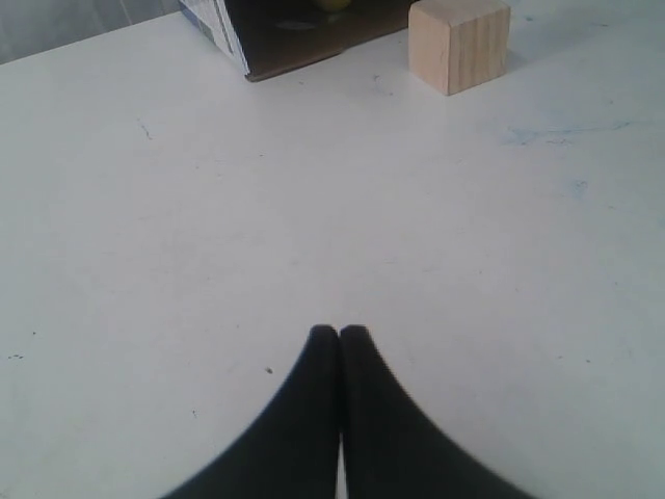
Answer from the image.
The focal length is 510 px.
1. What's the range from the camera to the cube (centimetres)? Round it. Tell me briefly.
The cube sits about 42 centimetres away.
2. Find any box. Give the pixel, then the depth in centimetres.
x=213, y=24, 50 centimetres
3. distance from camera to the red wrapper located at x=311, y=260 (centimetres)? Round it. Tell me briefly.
I can't see the red wrapper here.
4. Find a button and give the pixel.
I can't answer that: there isn't a button in the photo.
